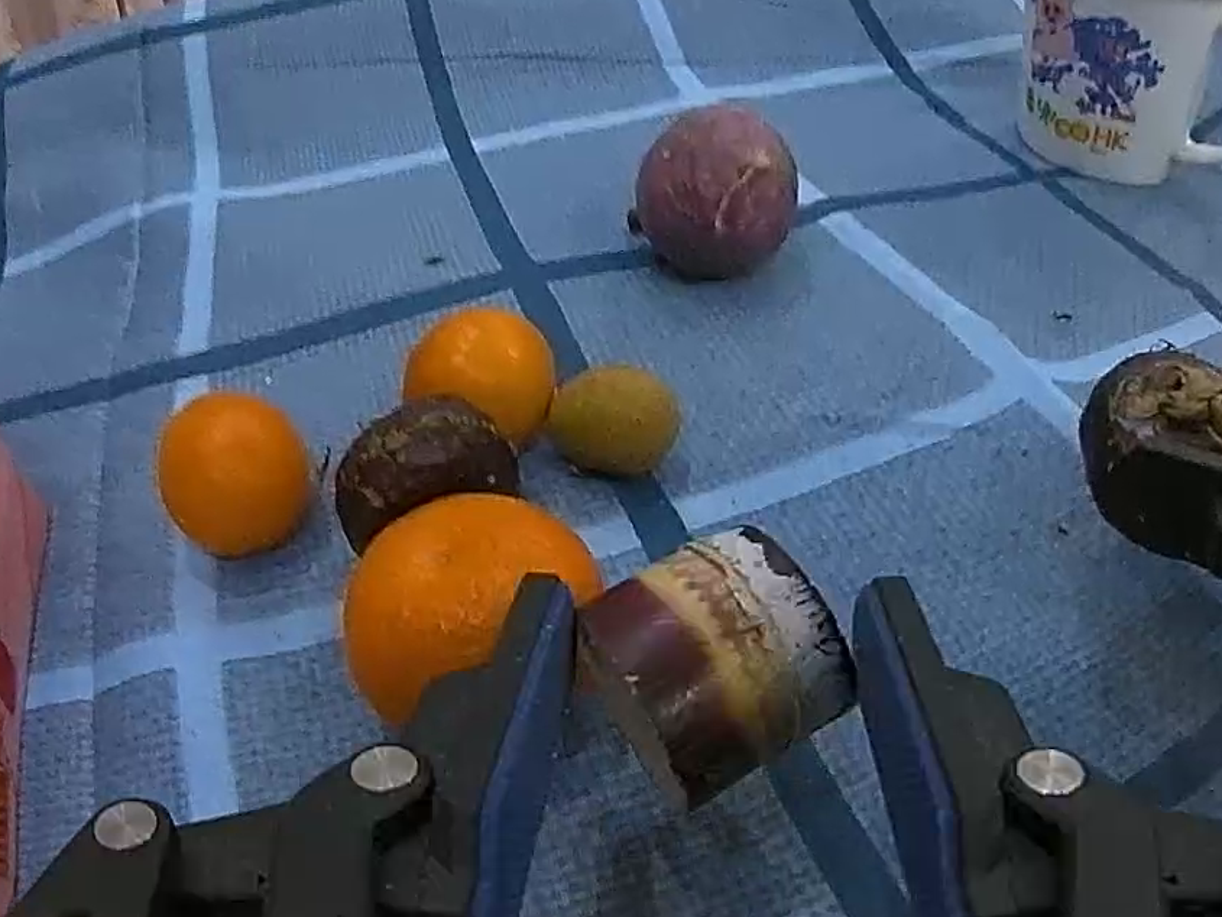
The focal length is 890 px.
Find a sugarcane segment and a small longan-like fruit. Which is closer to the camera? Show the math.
Sugarcane segment: at (718, 664), depth ~ 11.0 cm
Small longan-like fruit: at (613, 418), depth ~ 19.5 cm
Depths: 11.0 < 19.5
Answer: sugarcane segment
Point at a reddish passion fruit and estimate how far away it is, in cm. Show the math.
Location: (718, 191)
Opposite edges: (713, 104), (713, 281)
Apparent size = 281 - 104 = 177 px
Actual size ~ 5.2 cm
Depth = focal length * actual size / apparent size = 890 * 5.2 / 177 = 26.1 cm
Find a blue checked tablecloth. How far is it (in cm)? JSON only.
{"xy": [989, 534], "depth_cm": 19.2}
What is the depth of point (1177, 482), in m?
0.130
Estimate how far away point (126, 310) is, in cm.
25.2
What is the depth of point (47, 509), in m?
0.186
